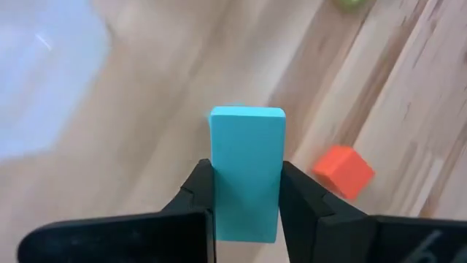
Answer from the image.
(1) Which way should I slide the picture under the crop box to centre the red-orange block near (344,172), right or left?
Solution: left
(2) If they were exactly equal in size, which would fill less of the frame: the red-orange block near (344,172) or the light blue bar near (246,127)?
Solution: the red-orange block
(3) To slide the light blue bar near (246,127) until it touches the red-orange block near (344,172), which way, right or left, must the light blue bar near (246,127) be pushed as seen in the image?
Solution: right
